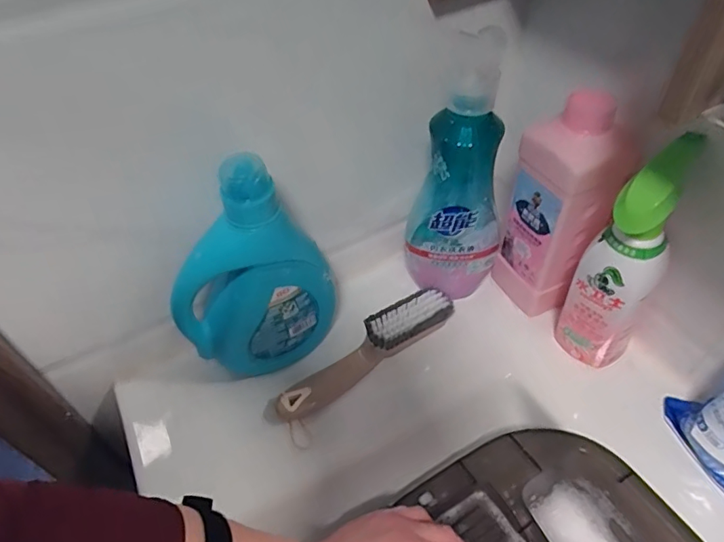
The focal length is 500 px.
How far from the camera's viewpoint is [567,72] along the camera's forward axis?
57.5 centimetres

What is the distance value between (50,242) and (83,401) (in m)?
0.219

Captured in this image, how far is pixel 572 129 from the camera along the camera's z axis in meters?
0.434

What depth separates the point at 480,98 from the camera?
1.406ft

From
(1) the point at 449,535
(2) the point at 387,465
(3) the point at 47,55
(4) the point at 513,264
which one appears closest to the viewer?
(3) the point at 47,55

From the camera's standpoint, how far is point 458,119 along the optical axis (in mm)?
440

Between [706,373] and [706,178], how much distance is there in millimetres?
192

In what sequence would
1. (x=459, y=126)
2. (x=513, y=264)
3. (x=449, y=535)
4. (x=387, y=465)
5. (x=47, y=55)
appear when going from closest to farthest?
(x=47, y=55) → (x=449, y=535) → (x=459, y=126) → (x=387, y=465) → (x=513, y=264)

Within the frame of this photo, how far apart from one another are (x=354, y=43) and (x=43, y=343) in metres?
0.418

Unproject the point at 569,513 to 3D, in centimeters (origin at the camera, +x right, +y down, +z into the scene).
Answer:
(19.4, 22.7, 47.3)

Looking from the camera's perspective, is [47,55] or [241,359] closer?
[47,55]

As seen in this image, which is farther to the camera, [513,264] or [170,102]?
[513,264]

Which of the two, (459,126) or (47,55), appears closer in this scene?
(47,55)

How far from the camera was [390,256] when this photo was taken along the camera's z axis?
636 mm

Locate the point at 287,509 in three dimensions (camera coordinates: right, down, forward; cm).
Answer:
(-6.9, 21.8, 46.3)

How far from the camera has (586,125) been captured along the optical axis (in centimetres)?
42.9

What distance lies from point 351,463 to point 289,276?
19.5 centimetres

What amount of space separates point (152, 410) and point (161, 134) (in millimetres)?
294

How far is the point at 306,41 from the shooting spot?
47.8cm

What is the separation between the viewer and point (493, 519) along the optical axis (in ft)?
1.461

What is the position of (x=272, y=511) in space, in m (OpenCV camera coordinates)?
(-0.082, 0.220, 0.461)

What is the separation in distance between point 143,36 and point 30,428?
0.385 meters

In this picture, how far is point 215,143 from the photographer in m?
0.573
